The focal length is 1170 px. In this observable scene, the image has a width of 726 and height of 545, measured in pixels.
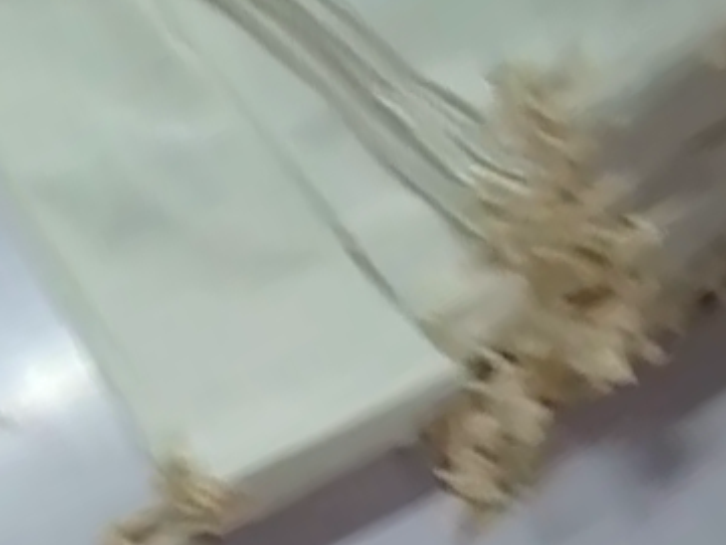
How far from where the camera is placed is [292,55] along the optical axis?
0.489 m

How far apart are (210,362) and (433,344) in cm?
8.2

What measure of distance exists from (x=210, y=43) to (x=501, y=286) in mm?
176

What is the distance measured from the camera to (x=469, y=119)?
1.421 ft

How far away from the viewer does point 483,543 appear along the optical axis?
411 mm

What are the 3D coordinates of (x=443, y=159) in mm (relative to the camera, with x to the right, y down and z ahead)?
(31, -43, 447)

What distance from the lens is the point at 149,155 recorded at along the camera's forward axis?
473mm

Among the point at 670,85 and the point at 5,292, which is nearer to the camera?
the point at 670,85

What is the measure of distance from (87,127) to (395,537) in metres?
0.215

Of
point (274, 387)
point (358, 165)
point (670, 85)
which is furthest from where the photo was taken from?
point (358, 165)

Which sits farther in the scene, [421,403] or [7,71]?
[7,71]

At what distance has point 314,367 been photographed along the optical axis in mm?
426

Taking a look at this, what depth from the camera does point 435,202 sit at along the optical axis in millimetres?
457

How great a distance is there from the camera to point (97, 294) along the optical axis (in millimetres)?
451

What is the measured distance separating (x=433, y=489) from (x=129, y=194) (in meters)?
0.168

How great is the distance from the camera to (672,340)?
1.435 ft

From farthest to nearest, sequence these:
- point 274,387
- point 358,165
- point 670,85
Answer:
point 358,165, point 274,387, point 670,85

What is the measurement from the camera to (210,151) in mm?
469

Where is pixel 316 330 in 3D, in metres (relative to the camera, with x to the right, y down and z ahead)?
(-0.017, 0.021, 0.432)

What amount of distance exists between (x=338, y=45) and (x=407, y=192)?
65 mm

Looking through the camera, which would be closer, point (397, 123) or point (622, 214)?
point (622, 214)

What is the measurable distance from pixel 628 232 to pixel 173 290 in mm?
171

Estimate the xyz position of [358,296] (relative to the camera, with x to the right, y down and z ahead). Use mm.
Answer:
(-1, 9, 437)
